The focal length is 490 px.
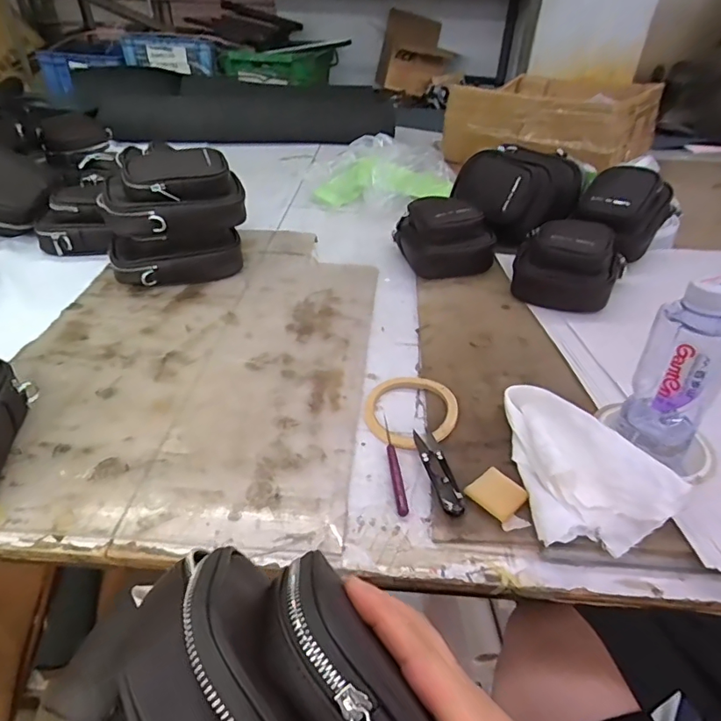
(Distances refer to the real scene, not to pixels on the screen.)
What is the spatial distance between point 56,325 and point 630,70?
2.102 meters

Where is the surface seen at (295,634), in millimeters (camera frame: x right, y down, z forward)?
(-27, 112, 200)

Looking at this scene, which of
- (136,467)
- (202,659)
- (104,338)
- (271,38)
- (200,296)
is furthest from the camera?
(271,38)

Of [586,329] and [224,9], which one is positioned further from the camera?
[224,9]

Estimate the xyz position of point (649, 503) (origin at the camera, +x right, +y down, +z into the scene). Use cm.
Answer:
(21.3, 10.6, 35.9)

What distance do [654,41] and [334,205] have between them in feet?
4.964

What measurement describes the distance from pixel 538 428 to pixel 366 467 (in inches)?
6.15

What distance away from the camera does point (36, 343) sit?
56.4 centimetres

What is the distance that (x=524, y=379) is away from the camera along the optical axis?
20.83 inches

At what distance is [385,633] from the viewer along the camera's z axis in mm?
231

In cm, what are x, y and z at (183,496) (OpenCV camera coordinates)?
(-14.5, 11.2, 39.9)

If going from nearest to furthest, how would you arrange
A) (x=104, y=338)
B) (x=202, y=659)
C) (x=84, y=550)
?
(x=202, y=659), (x=84, y=550), (x=104, y=338)

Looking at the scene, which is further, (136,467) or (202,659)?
(136,467)

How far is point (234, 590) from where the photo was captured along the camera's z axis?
0.230 m

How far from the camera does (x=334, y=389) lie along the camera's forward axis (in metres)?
0.518

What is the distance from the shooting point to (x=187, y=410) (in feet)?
1.578

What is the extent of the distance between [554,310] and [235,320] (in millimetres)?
408

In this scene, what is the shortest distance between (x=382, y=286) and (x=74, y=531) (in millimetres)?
486

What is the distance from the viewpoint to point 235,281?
69.5cm

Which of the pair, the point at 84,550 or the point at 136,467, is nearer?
the point at 84,550

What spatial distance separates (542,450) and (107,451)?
1.237ft

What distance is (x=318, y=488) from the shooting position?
0.408 metres

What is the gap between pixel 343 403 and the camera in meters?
0.503
